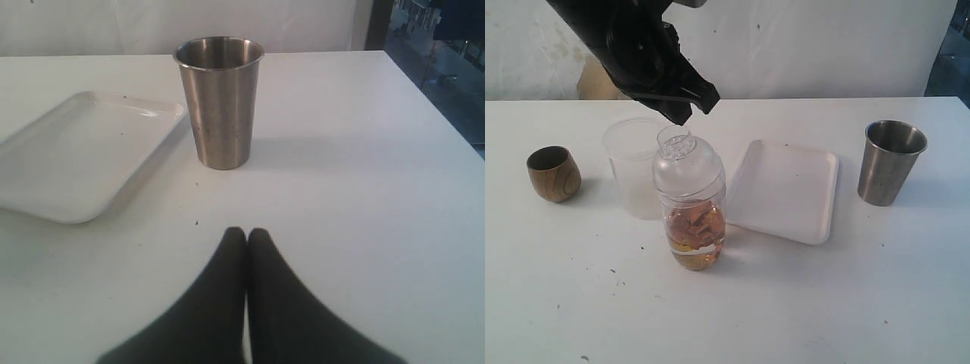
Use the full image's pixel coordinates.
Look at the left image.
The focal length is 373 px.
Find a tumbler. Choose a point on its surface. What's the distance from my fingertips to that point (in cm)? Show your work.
Where the fingertips would meet: pixel (246, 271), depth ≈ 12.0 cm
Tumbler: pixel (219, 103), depth ≈ 35.1 cm
Ahead = object depth - fingertip depth = 35.1 - 12.0 = 23.1 cm
Right of the fingertips ≈ -2.2 cm
Down from the fingertips ≈ -9.3 cm
Total distance = √(ahead² + right² + down²) = √(23.1² + (-2.2)² + (-9.3)²) = 25.0 cm
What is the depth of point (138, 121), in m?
0.505
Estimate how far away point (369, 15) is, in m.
0.707
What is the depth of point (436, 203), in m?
0.368
